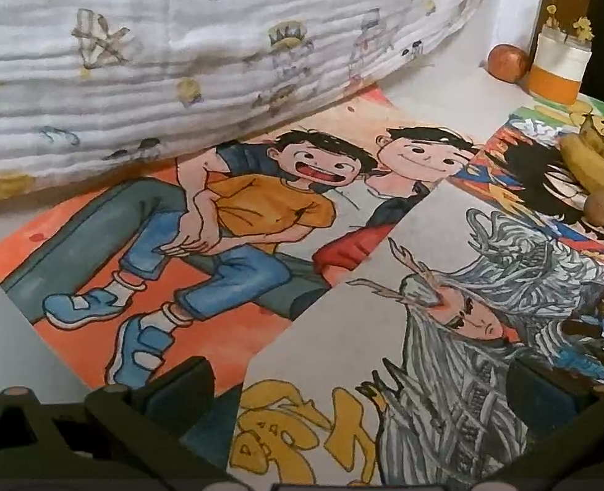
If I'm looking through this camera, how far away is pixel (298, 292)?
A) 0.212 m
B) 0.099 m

A

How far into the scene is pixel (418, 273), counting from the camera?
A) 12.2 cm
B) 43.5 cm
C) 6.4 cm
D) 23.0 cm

D

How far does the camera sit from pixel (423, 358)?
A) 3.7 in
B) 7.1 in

B

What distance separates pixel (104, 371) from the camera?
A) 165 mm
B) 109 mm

A

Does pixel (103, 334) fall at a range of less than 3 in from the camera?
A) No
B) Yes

A

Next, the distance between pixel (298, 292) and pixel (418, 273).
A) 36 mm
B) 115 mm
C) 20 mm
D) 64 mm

D

